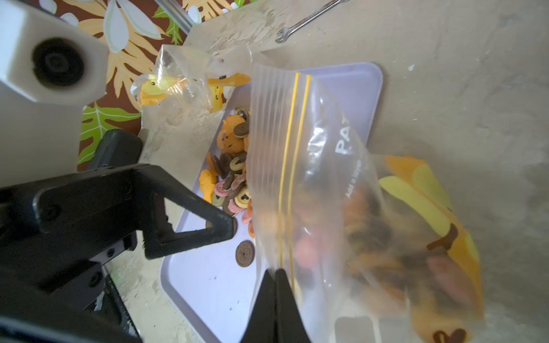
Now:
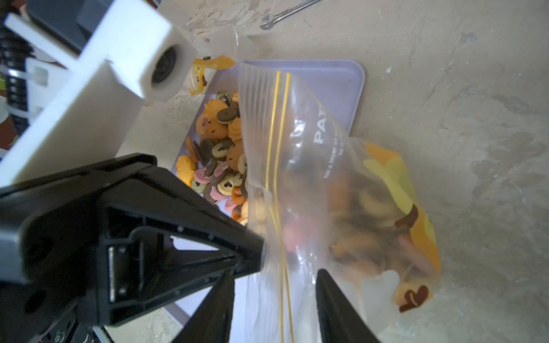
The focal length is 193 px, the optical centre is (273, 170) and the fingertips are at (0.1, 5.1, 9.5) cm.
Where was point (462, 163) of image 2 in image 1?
[510, 167]
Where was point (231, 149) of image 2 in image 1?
[246, 162]
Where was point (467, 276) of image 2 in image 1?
[525, 310]
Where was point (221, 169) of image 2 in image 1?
[237, 182]
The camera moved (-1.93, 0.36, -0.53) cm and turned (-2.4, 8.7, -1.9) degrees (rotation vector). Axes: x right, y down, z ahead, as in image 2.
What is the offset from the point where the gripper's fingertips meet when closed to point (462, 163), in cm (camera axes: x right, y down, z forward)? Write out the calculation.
In image 1: (510, 167)
Lens distortion: small
Corrected for the turn = (510, 167) rotated by (2.4, -8.7, 1.9) degrees = (448, 166)
Shift in x = 448 - 462 = -14 px
Pixels from centre = 448 - 273 = 175 px
Depth = (focal length × move right - pixels from centre × move ahead) / shift = (193 × (-1.93) - 175 × (-0.53)) / (-14) = (-372.49 - (-92.75)) / (-14) = -279.74 / (-14) = 20.0 cm
Right of the camera = (x - centre x) × depth / focal length = (462 - 273) × 20.0 / 193 = 19.6 cm
Down from the camera = (y - centre y) × depth / focal length = (163 - 170) × 20.0 / 193 = -0.7 cm
From the fingertips = (right, down, depth) - fingertips = (19.6, -0.7, 20.0) - (0.1, 5.1, 9.5) = (19.5, -5.8, 10.5) cm
Between the fingers? no
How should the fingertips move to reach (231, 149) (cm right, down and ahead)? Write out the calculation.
In image 1: (246, 162)
Lens distortion: small
Corrected for the turn = (246, 162) rotated by (2.4, -8.7, 1.9) degrees = (216, 152)
Shift in x = 216 - 231 = -15 px
Pixels from centre = 216 - 273 = -57 px
Depth = (focal length × move right - pixels from centre × move ahead) / shift = (193 × (-1.93) - (-57) × (-0.53)) / (-15) = (-372.49 - 30.21) / (-15) = -402.7 / (-15) = 26.8 cm
Right of the camera = (x - centre x) × depth / focal length = (231 - 273) × 26.8 / 193 = -5.8 cm
Down from the camera = (y - centre y) × depth / focal length = (149 - 170) × 26.8 / 193 = -2.9 cm
From the fingertips = (right, down, depth) - fingertips = (-5.8, -2.9, 26.8) - (0.1, 5.1, 9.5) = (-5.9, -8.0, 17.3) cm
Between the fingers? no
